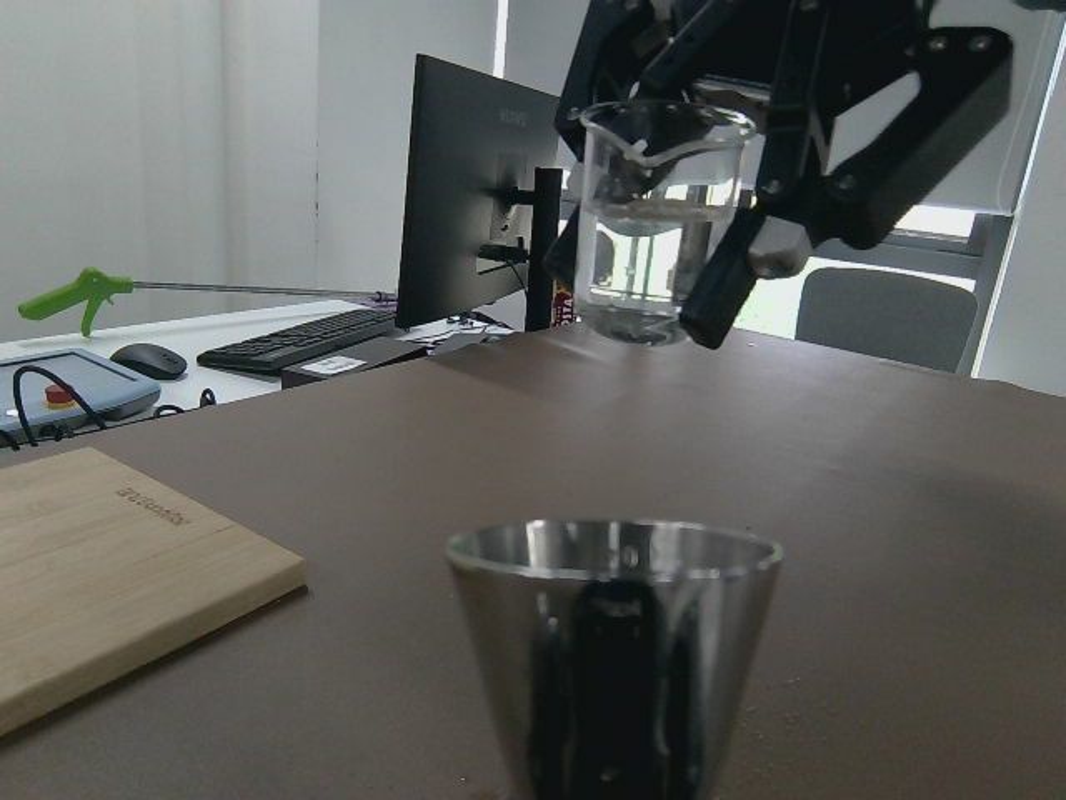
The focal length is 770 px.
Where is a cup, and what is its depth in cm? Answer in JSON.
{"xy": [617, 629], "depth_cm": 12.4}
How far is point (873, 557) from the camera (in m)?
0.56
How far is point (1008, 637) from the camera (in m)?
0.47
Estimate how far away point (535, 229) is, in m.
1.14
